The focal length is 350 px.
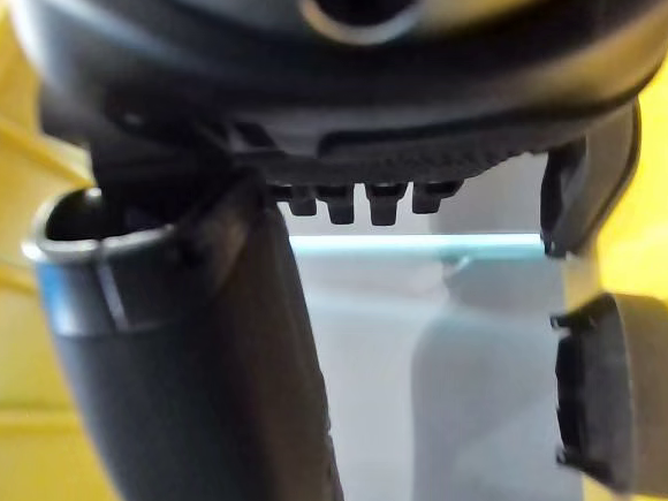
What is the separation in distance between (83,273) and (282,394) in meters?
0.042

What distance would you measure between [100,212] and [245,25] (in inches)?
1.62

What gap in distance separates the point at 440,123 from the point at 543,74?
0.019 meters

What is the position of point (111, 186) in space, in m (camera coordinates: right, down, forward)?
(-0.042, -0.012, 0.065)

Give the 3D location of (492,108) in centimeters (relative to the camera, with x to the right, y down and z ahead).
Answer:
(2.9, -2.6, 6.6)

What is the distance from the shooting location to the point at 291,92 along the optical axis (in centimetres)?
6.2

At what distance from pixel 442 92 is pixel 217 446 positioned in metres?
0.075

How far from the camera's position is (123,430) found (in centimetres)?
5.9

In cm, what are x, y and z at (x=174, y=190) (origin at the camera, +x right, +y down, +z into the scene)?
(-2.9, -1.1, 6.4)

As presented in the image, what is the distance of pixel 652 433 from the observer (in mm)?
83

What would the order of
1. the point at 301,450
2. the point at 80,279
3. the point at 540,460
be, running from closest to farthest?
the point at 80,279
the point at 301,450
the point at 540,460

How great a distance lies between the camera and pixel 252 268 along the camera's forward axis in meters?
0.065

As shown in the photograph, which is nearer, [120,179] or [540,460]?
[120,179]

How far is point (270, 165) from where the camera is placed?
0.070 metres

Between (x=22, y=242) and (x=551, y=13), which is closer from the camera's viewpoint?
(x=551, y=13)

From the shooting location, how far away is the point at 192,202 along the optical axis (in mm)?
60

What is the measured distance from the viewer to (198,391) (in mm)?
58

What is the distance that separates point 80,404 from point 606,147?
171mm

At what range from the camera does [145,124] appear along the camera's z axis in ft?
0.205

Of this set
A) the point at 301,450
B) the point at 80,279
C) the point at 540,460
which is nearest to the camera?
the point at 80,279

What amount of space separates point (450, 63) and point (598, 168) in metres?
0.108

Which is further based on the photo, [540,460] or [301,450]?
[540,460]

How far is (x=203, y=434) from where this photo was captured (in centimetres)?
5.9
